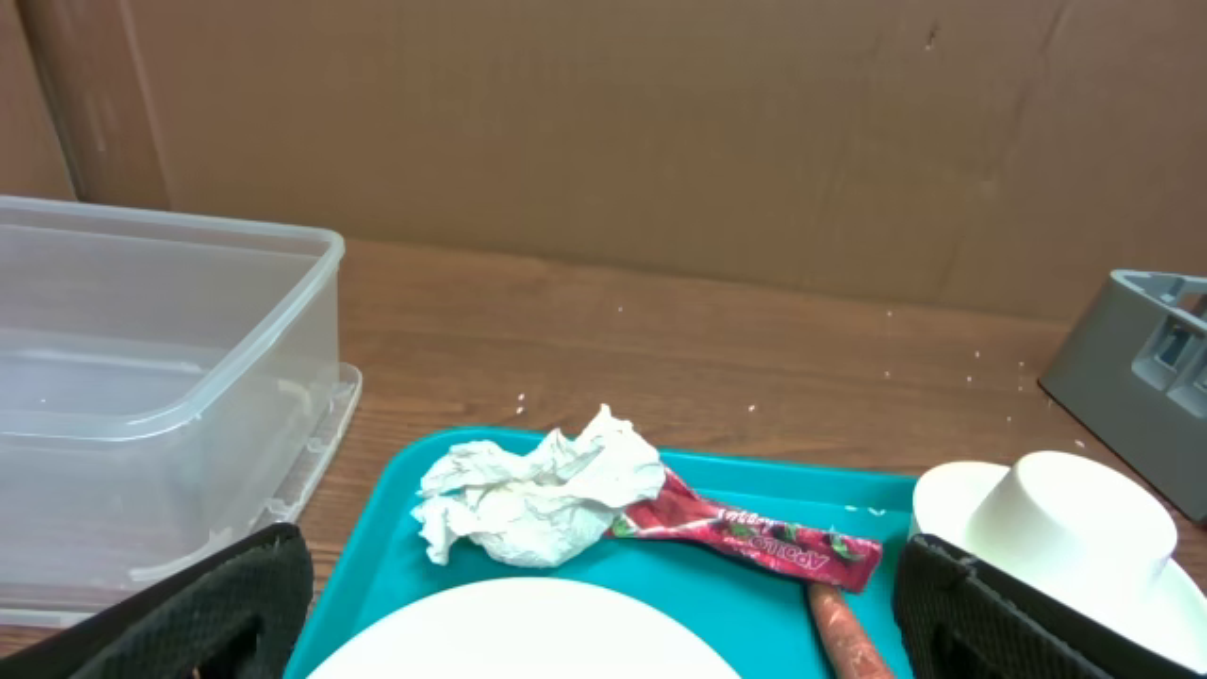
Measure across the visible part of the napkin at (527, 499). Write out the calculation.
Actual size ≈ 11.0 cm
Endpoints: (423, 527), (660, 464)
Apparent size = √((660 - 423)² + (527 - 464)²) = 245 px
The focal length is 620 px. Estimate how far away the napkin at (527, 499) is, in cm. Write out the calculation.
Depth = focal length × actual size / apparent size = 620 × 11.0 / 245 = 27.8 cm
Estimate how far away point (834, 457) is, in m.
0.396
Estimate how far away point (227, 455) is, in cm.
25.1
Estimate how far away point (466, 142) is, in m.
0.566
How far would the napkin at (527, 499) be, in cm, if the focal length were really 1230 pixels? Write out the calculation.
Depth = focal length × actual size / apparent size = 1230 × 11.0 / 245 = 55.2 cm
